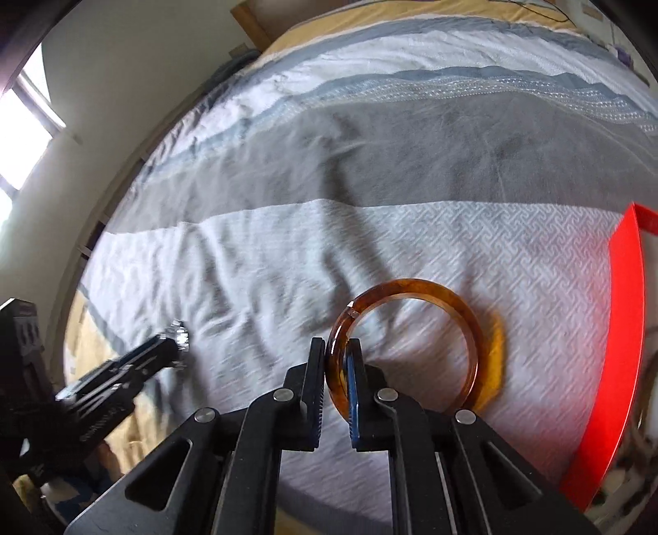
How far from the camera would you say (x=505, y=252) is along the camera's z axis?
11.0cm

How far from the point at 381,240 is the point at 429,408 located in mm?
95

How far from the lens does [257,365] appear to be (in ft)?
0.476

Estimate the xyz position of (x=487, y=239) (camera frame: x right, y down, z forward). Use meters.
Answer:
(0.082, -0.022, 0.117)

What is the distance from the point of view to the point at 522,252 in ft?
0.344

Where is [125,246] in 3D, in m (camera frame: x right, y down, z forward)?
(-0.434, -0.071, 0.390)

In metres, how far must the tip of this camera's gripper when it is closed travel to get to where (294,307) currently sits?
0.040

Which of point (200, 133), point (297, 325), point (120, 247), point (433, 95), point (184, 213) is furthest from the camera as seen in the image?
point (200, 133)

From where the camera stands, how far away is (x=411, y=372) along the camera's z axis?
0.110 meters

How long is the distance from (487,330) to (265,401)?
100mm

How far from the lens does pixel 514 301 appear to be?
0.331 feet

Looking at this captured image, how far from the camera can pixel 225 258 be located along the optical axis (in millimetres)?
200

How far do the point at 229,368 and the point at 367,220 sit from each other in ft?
0.433

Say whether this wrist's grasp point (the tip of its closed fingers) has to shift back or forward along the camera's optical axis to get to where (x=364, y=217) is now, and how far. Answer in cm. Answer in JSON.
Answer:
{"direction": "forward", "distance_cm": 2.8}

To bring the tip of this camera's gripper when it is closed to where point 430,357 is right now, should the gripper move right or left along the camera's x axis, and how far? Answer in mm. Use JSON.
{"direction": "right", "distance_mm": 44}

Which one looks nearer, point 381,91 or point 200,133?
point 381,91

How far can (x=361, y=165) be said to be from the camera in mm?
179

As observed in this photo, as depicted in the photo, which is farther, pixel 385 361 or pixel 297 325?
pixel 297 325

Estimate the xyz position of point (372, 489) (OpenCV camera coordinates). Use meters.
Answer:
(0.018, 0.099, 0.089)

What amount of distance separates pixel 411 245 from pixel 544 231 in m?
0.080

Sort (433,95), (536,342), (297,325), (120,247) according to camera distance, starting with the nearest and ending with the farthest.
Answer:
(536,342)
(297,325)
(433,95)
(120,247)

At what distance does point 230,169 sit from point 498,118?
0.303 meters

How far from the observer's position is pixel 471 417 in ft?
0.207

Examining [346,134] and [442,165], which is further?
[346,134]

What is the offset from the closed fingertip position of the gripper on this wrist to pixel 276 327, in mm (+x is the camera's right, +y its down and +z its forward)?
(-37, -8, 22)

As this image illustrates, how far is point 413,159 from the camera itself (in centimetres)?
16.1

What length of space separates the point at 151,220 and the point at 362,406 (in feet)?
1.570
